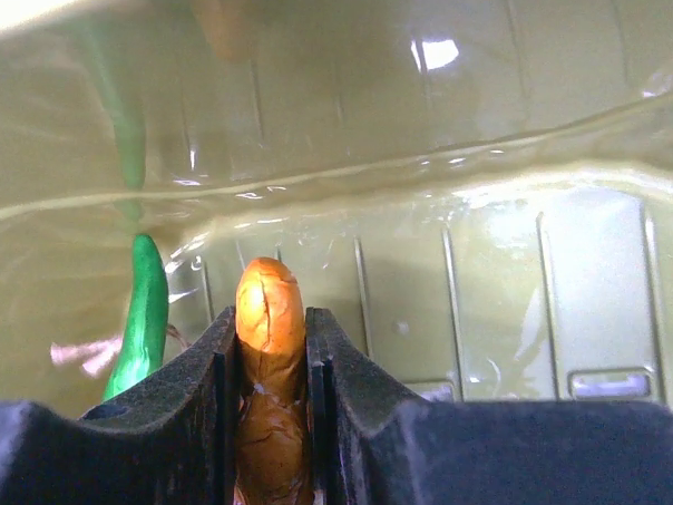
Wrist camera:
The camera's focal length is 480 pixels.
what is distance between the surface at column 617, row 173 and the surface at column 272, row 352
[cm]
13 centimetres or so.

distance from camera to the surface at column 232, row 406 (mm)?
It's roughly 86 millimetres from the lens.

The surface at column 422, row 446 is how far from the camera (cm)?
Close to 3 centimetres.

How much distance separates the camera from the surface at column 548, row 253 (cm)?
About 17 centimetres from the camera.

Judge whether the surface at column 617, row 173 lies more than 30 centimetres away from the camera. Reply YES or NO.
NO

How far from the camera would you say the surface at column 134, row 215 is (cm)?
Somewhere near 15 centimetres.

